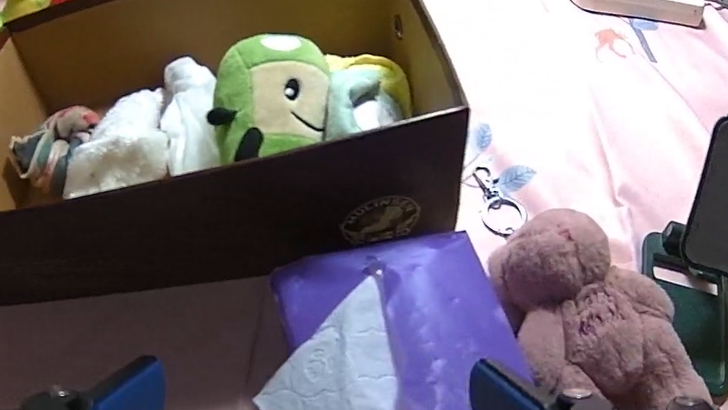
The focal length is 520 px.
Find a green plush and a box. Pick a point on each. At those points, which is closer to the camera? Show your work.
Green plush: at (272, 81), depth ≈ 29.1 cm
Box: at (241, 219), depth ≈ 25.3 cm
Compare the depths: 25.3 < 29.1
Closer: box
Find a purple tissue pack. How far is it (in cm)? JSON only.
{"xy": [442, 314], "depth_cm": 21.7}
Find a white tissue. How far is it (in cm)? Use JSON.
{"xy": [330, 399], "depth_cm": 19.9}
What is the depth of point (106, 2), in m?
0.347
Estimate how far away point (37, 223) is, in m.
0.230
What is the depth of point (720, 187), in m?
0.211
